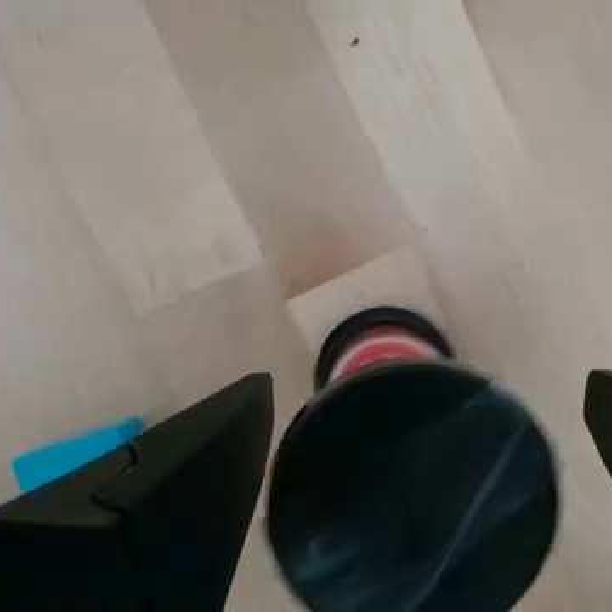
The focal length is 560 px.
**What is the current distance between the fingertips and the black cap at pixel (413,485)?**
30 mm

